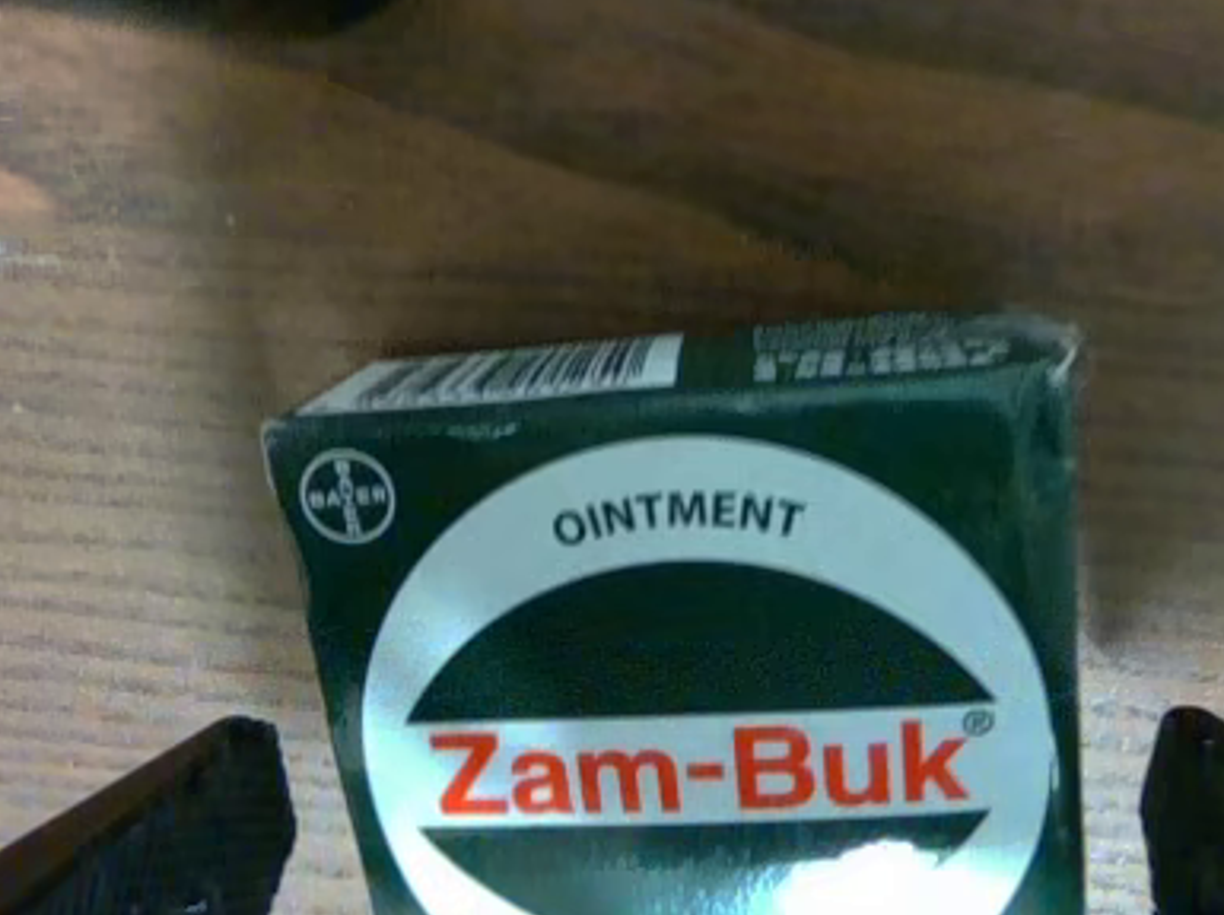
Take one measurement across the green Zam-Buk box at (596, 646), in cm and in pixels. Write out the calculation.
Actual size ≈ 6.0 cm
Opposite edges: (315, 650), (1072, 641)
Size in pixels = √((1072 − 315)² + (650 − 641)²) = 757 px
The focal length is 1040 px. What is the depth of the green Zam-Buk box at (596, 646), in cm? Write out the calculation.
Distance = focal length × actual size / size in pixels = 1040 × 6.0 / 757 = 8.2 cm
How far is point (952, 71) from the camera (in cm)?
9.6
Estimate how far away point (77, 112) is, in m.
0.101
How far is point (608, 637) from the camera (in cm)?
8.2
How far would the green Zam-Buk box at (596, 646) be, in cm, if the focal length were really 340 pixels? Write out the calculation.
Distance = focal length × actual size / size in pixels = 340 × 6.0 / 757 = 2.7 cm
